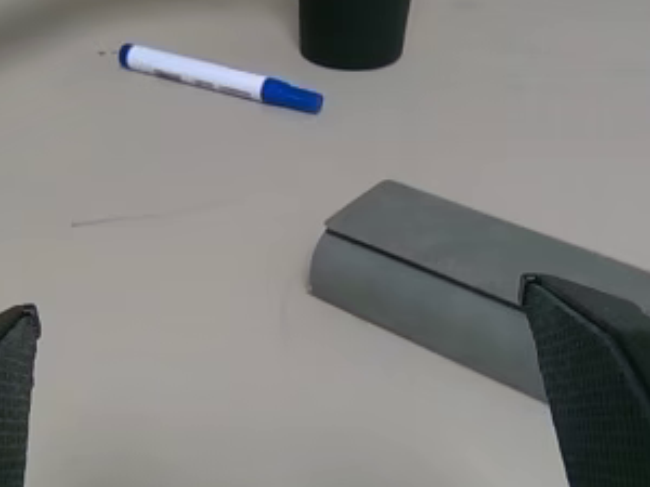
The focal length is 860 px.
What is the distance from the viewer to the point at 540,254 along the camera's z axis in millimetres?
297

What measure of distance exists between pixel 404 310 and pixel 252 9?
324 millimetres

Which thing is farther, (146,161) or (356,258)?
(146,161)

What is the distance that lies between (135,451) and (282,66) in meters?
0.288

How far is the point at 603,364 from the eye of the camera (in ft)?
0.350

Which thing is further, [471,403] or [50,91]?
[50,91]

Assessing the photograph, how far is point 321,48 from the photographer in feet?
1.589

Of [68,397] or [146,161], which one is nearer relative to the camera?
[68,397]

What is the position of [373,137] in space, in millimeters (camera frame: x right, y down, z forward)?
(23, -52, 427)

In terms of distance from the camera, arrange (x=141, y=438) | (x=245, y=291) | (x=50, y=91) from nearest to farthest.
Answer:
(x=141, y=438)
(x=245, y=291)
(x=50, y=91)

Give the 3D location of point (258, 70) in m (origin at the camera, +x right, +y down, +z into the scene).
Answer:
(-0.038, -0.097, 0.481)

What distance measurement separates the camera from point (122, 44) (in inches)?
19.60

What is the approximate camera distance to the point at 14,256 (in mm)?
325

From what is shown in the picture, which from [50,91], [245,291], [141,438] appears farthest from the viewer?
[50,91]

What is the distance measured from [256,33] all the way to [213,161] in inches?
6.21

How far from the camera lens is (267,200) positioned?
0.374 metres

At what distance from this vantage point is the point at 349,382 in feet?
0.951

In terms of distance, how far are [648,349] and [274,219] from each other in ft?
0.871

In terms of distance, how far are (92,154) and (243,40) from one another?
15.8 centimetres

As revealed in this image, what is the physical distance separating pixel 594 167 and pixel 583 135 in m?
0.032

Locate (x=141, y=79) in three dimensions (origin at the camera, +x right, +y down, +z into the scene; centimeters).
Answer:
(-10.1, -9.1, 46.3)

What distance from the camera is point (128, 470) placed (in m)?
0.249

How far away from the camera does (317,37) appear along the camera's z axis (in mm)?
483
